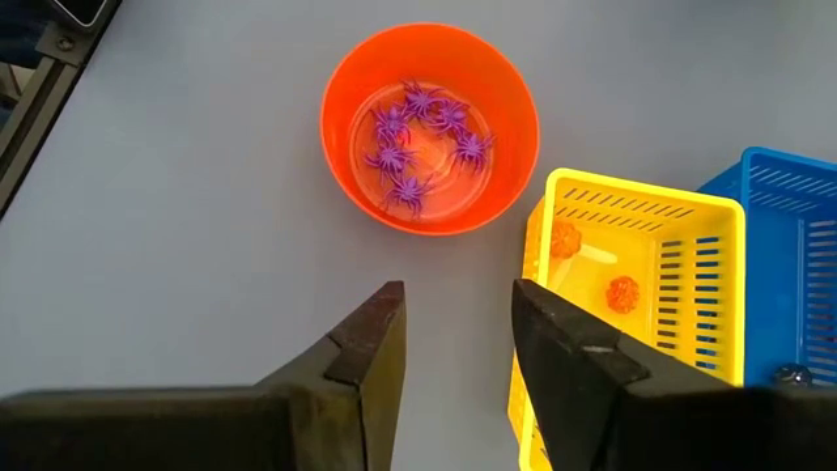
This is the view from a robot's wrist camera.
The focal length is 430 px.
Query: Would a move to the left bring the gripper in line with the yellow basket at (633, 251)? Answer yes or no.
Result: No.
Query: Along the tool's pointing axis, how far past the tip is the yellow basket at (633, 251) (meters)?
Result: 0.158m.
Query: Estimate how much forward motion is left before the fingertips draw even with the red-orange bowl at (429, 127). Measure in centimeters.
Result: 17.7cm.
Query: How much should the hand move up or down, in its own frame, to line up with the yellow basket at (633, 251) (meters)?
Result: Down 0.050m.
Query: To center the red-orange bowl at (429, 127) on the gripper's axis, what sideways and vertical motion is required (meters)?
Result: Left 0.002m and up 0.026m.
